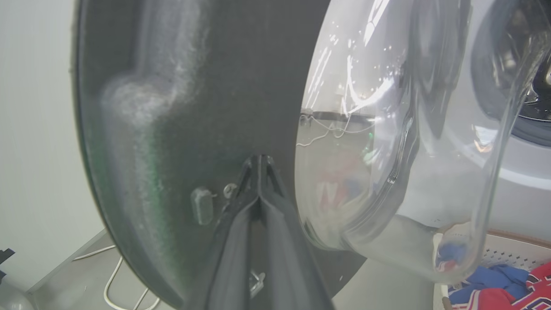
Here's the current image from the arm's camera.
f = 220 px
- which nearer the surface at (511, 213) vs the surface at (73, 170): The surface at (511, 213)
- line length the surface at (386, 277) to the surface at (83, 246): 0.99 m
- depth reading for the surface at (394, 277): 0.55 m
- measured depth of the surface at (83, 246): 0.77 m
